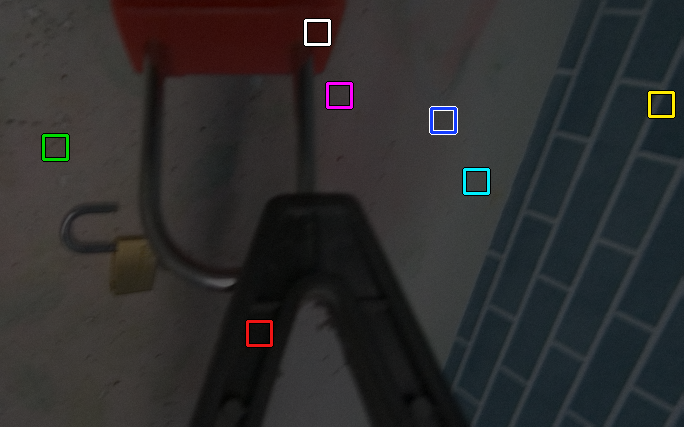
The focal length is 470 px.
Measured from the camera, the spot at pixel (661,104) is 56.8 cm away.
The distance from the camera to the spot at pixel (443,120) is 47.9 cm.
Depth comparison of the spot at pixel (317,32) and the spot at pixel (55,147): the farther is the spot at pixel (55,147).
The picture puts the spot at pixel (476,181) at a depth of 56.1 cm.
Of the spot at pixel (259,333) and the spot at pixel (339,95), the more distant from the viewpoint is the spot at pixel (339,95).
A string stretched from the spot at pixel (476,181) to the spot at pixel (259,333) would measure 51.8 cm.
